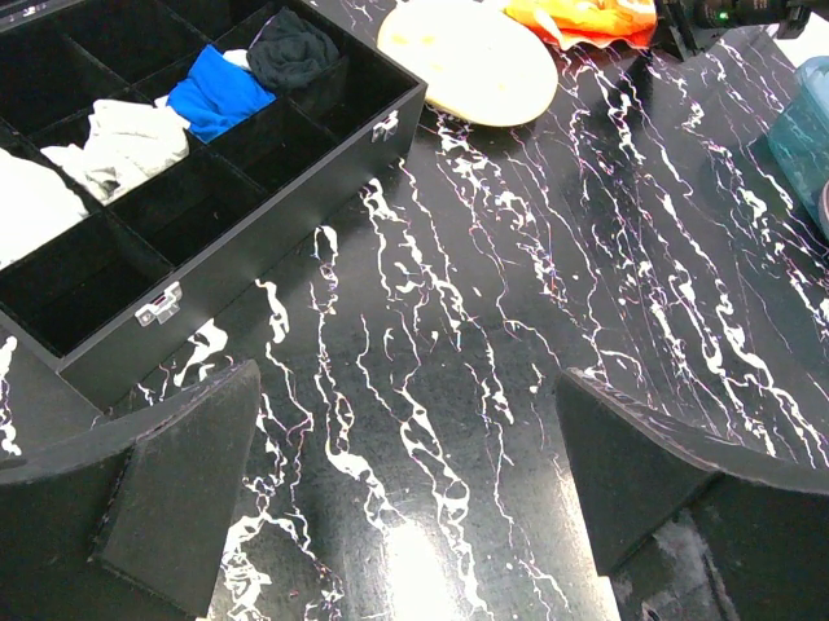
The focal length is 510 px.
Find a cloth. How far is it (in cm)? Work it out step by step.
Pixel: (216, 96)
Edges: (190, 129), (243, 70)
Size in the image = sqrt((243 - 190)^2 + (129 - 70)^2) = 79 px
True size ≈ 6.4 cm
Distance from the camera = focal length * true size / size in the image = 510 * 6.4 / 79 = 41.3 cm
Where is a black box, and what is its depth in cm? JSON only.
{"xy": [108, 298], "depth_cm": 35.3}
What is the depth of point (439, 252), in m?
0.45
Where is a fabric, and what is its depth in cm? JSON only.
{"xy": [562, 22], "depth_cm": 60.9}
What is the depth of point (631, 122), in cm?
59.6
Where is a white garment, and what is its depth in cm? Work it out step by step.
Pixel: (136, 141)
Edges: (80, 183), (164, 107)
Size in the image = sqrt((164 - 80)^2 + (183 - 107)^2) = 113 px
True size ≈ 8.2 cm
Distance from the camera = focal length * true size / size in the image = 510 * 8.2 / 113 = 37.0 cm
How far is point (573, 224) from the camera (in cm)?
49.9
